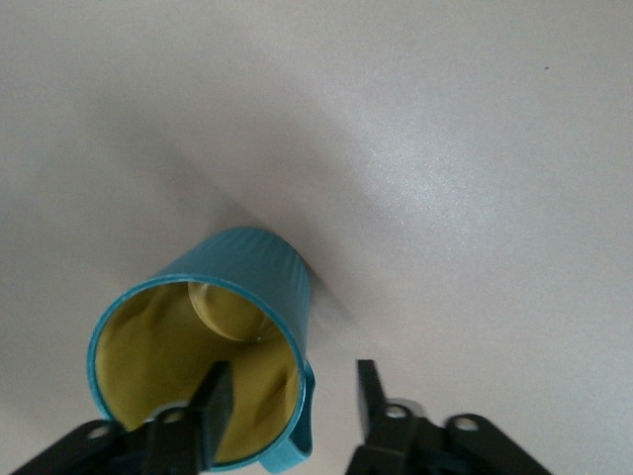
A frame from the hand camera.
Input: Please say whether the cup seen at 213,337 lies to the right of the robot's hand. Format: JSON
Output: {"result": false}
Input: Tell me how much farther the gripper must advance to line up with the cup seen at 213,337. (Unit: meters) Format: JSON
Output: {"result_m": 0.059}
